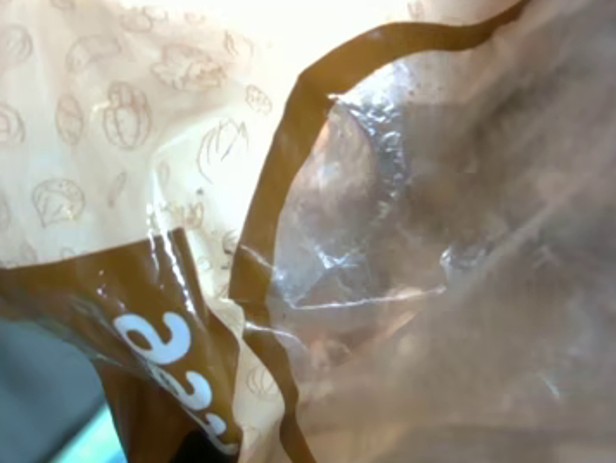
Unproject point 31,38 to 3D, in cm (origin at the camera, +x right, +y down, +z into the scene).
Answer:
(-4.9, -3.4, 9.5)

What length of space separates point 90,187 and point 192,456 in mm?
48

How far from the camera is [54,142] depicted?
3.64 inches

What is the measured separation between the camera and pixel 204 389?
0.09 m

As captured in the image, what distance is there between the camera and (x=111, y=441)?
32.4 cm

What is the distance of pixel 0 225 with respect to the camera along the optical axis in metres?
0.09

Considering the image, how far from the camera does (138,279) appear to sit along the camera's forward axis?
90 mm

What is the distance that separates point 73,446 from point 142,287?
283mm

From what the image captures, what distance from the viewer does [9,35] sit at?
9.5 centimetres

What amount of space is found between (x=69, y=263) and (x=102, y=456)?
276 mm

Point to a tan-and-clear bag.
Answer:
(107, 211)

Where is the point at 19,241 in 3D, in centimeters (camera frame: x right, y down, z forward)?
(-5.0, 0.2, 9.2)

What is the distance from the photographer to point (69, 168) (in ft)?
0.30

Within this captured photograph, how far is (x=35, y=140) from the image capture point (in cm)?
9.2
